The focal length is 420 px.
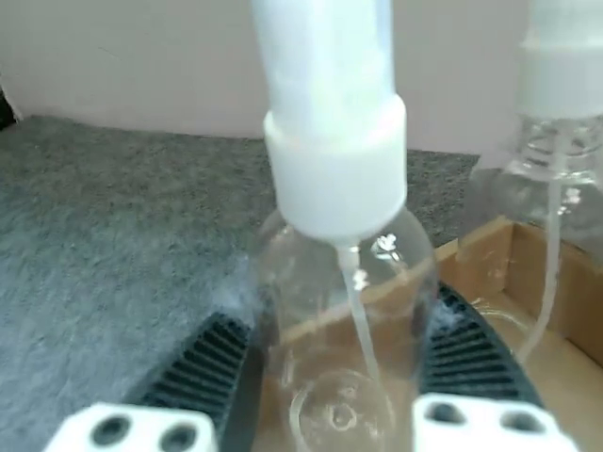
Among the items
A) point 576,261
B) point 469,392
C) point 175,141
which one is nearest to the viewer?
point 469,392

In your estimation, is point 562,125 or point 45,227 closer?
point 562,125

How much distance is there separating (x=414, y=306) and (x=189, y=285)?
0.480 feet

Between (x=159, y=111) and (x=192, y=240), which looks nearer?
(x=192, y=240)

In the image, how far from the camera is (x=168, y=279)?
22.5 centimetres

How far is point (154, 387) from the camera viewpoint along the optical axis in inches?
3.40

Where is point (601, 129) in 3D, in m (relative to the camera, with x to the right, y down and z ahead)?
(0.069, -0.022, 0.098)

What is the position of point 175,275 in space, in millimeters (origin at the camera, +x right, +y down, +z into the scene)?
(-67, 27, 226)

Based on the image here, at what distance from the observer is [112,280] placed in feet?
0.75

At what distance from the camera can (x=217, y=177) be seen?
11.42 inches

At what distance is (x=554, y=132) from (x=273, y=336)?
0.08m

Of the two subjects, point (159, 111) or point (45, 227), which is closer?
point (45, 227)

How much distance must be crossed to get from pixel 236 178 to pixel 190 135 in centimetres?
7.8

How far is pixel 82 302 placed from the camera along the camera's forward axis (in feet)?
0.72

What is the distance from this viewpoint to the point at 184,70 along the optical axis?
306mm

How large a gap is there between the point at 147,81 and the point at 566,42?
0.981ft

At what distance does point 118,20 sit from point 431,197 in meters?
0.24

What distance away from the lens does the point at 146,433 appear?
0.239ft

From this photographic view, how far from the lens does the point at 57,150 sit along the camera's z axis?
34.6 cm

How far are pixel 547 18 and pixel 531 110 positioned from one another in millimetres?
20

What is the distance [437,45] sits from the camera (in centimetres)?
24.1

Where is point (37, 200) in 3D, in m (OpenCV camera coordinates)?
(-0.182, -0.017, 0.295)

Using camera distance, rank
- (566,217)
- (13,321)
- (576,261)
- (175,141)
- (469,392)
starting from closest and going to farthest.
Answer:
(469,392) → (566,217) → (576,261) → (13,321) → (175,141)
